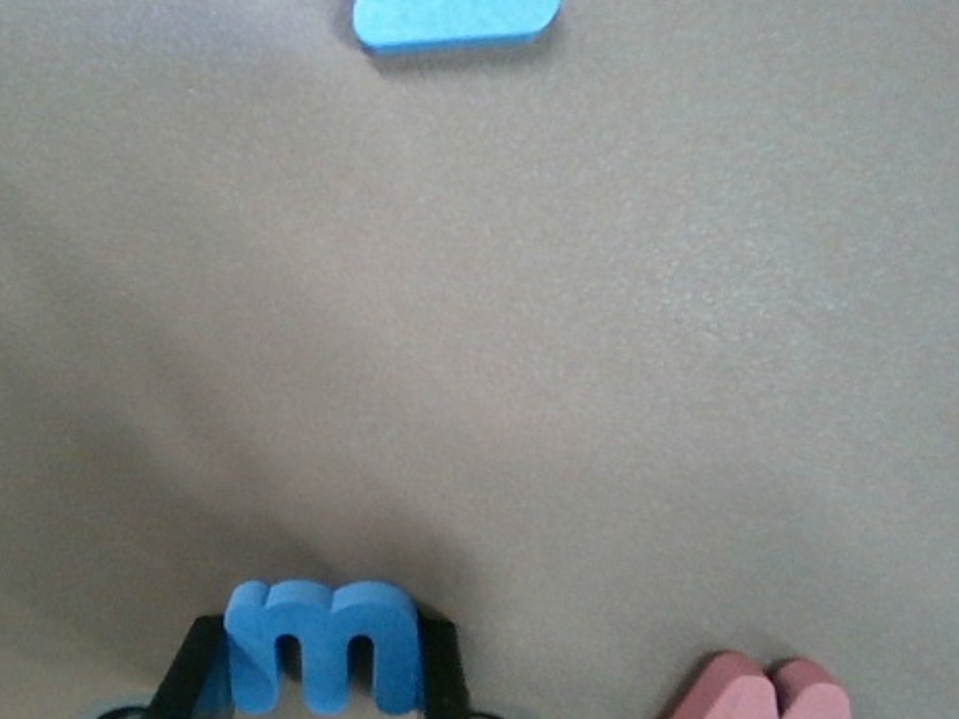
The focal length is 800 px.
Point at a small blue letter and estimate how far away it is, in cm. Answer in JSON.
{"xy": [321, 649], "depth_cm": 14.8}
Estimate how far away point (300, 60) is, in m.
0.131
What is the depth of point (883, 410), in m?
0.143
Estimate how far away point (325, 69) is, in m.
0.131
